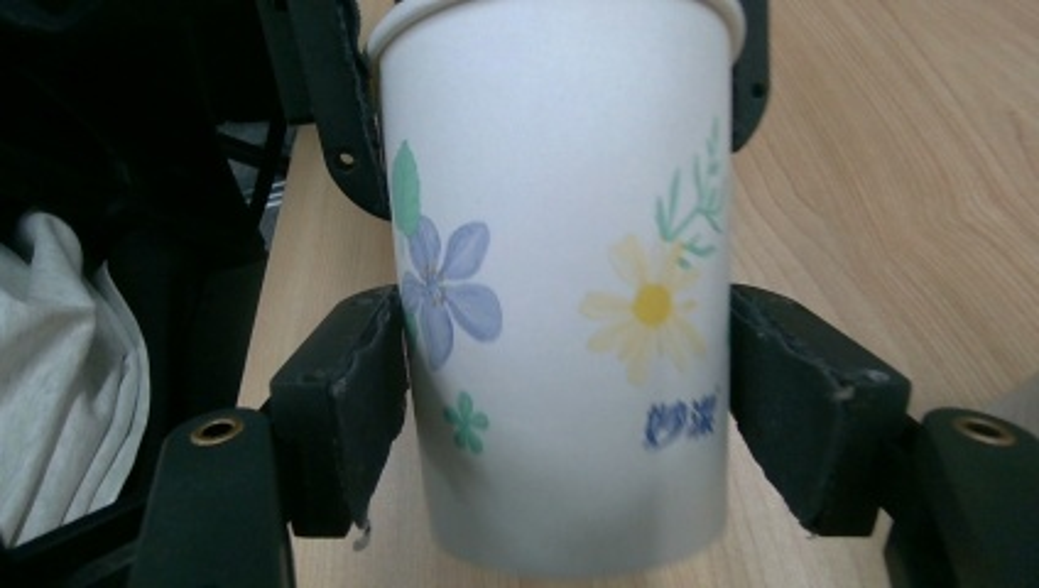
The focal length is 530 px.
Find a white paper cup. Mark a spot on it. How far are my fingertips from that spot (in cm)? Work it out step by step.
Where the fingertips would meet: pixel (560, 324), depth ≈ 11.2 cm
White paper cup: pixel (557, 99), depth ≈ 6.3 cm
Ahead = object depth - fingertip depth = 6.3 - 11.2 = -4.9 cm
Right of the fingertips ≈ -0.4 cm
Down from the fingertips ≈ -3.0 cm
Straight-line distance = √(ahead² + right² + down²) = √((-4.9)² + (-0.4)² + (-3.0)²) = 5.8 cm
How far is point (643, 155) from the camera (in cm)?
6.5
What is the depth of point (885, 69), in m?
0.260
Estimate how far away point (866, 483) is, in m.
0.064
